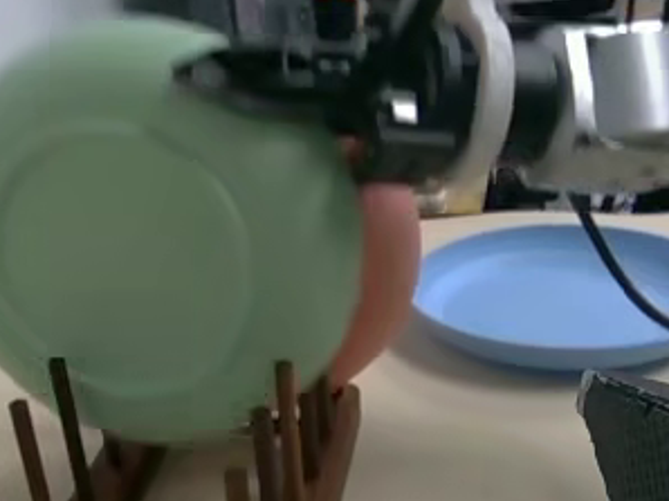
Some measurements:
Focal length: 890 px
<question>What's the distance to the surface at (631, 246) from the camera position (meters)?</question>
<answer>I'd estimate 0.656 meters.</answer>
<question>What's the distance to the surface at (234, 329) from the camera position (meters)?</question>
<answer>I'd estimate 0.360 meters.</answer>
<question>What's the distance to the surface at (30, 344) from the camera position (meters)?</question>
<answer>I'd estimate 0.385 meters.</answer>
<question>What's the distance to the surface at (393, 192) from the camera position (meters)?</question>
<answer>I'd estimate 0.394 meters.</answer>
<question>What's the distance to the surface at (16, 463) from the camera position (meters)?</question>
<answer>I'd estimate 0.454 meters.</answer>
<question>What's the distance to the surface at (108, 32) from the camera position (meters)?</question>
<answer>I'd estimate 0.340 meters.</answer>
